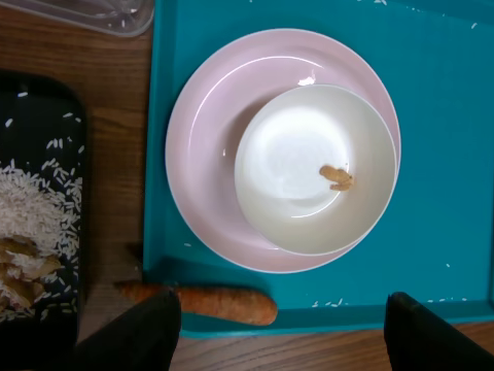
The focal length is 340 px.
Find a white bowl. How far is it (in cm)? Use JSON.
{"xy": [318, 128], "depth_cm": 27.1}
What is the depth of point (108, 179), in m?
0.248
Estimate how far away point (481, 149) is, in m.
0.326
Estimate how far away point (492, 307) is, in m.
0.353
